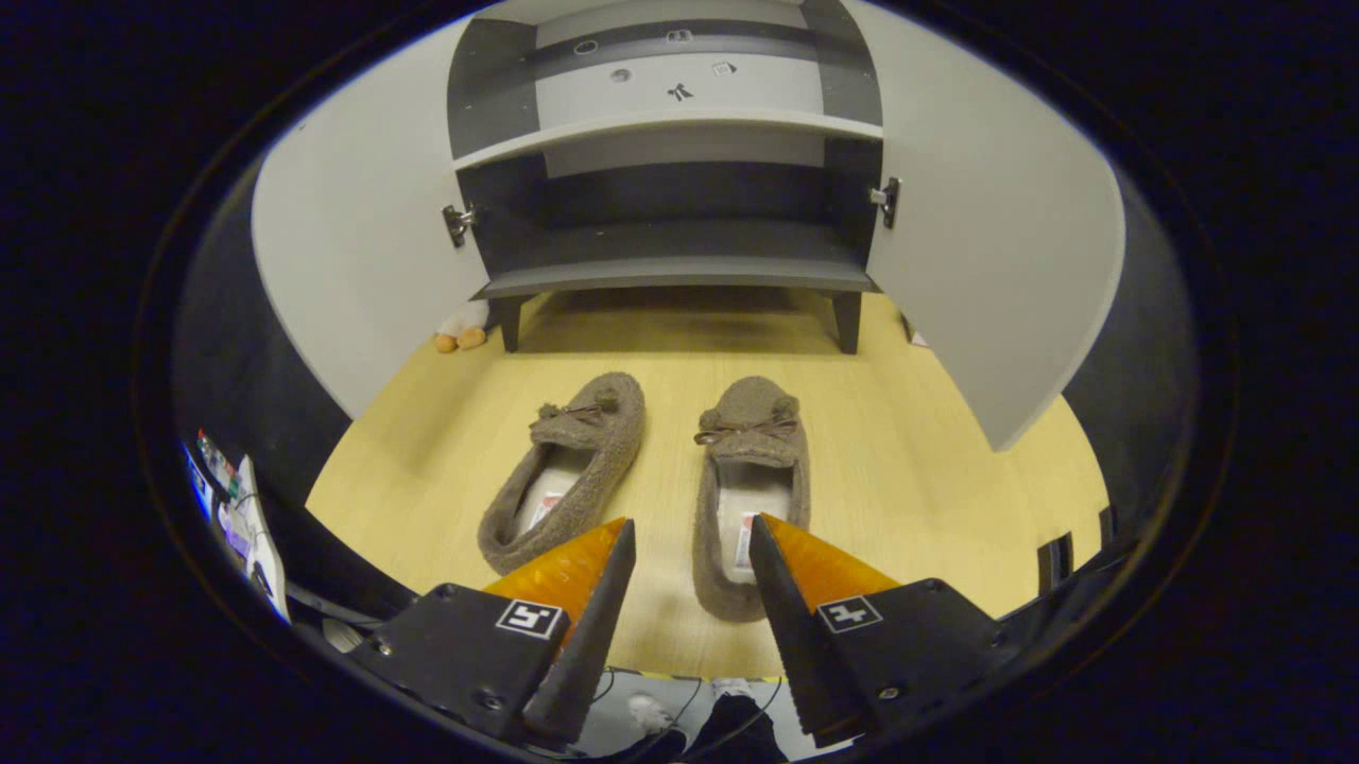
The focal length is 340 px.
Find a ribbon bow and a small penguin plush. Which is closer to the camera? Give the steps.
Ribbon bow: pixel (776, 428), depth ≈ 23.9 cm
Small penguin plush: pixel (460, 332), depth ≈ 44.2 cm
Depths: 23.9 < 44.2
Answer: ribbon bow
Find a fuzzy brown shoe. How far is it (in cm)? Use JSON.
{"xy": [558, 484], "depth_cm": 25.1}
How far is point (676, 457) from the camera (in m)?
0.30
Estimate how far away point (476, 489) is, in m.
0.28
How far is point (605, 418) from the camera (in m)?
0.27
